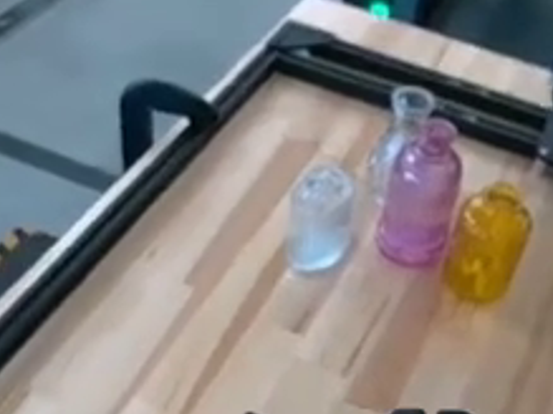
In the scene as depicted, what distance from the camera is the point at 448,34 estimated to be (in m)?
2.48

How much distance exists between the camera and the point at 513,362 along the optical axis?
646mm

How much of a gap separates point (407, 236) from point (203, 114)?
24.5cm

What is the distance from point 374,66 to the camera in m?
0.94

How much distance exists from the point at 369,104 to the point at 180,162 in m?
0.23

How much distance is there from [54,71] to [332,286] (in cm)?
198.4

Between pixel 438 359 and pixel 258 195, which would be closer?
pixel 438 359

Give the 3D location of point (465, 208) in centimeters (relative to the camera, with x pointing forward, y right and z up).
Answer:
(67.7, 15.9, -0.1)

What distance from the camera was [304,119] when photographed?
877mm

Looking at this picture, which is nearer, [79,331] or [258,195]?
[79,331]

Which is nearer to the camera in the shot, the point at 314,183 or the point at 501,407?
the point at 501,407

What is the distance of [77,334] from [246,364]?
13.3cm

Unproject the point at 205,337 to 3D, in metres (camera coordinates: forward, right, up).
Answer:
(0.650, -0.055, -0.104)

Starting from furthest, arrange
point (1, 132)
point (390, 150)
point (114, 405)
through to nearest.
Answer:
point (1, 132) → point (390, 150) → point (114, 405)

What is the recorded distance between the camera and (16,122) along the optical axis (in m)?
2.31

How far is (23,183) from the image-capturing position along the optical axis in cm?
211.9

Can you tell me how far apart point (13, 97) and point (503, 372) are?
2.02 meters

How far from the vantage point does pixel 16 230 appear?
78.29 inches

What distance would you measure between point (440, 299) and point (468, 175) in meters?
0.18

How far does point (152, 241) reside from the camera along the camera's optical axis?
72.9 centimetres

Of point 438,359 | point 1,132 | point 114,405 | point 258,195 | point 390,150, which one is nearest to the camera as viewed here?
point 114,405

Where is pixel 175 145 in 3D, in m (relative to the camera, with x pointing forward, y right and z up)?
(0.814, -0.094, 0.057)

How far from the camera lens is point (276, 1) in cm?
293.4
